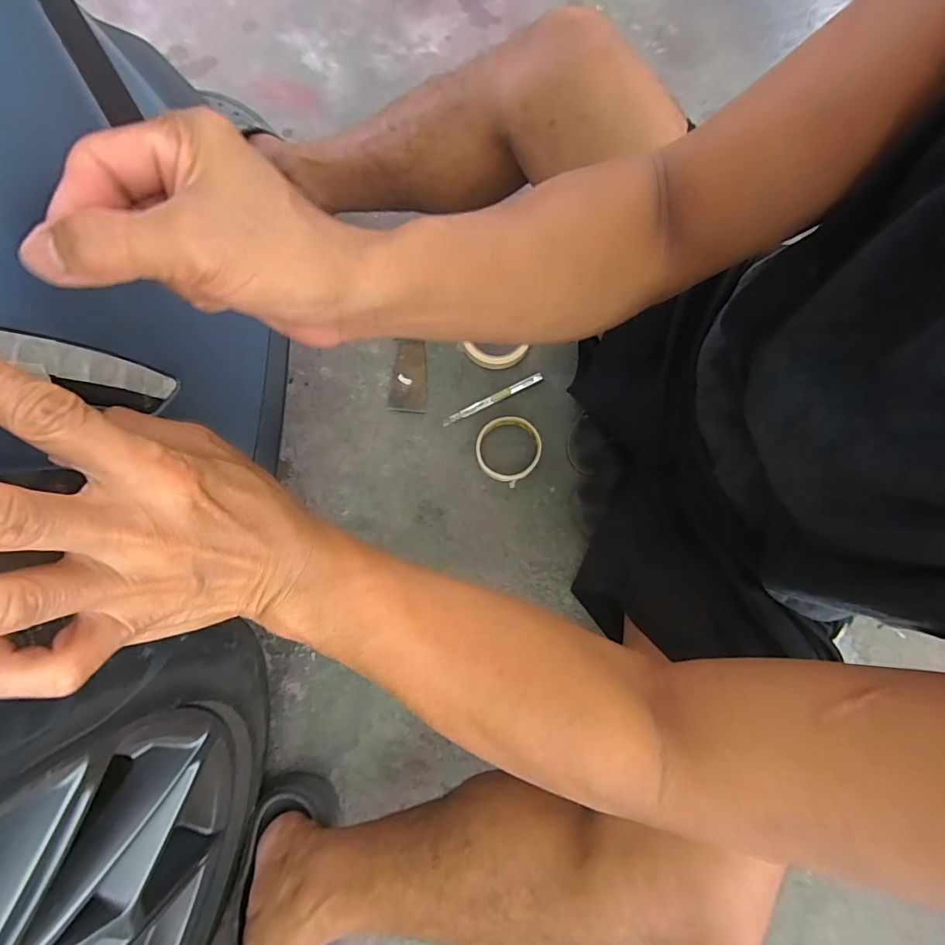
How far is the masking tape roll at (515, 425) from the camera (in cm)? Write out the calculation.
Opposite edges: (511, 416), (511, 487)
Real size across the line of sight ≈ 9.5 cm
Apparent size = 487 - 416 = 71 px
Focal length ≈ 460 px
Distance = focal length × real size / apparent size = 460 × 9.5 / 71 = 61.5 cm
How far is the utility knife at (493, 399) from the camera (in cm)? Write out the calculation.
Opposite edges: (443, 424), (543, 375)
Real size across the line of sight ≈ 15.2 cm
Apparent size = √((543 - 443)² + (424 - 375)²) = 111 px
Distance = focal length × real size / apparent size = 460 × 15.2 / 111 = 63.0 cm
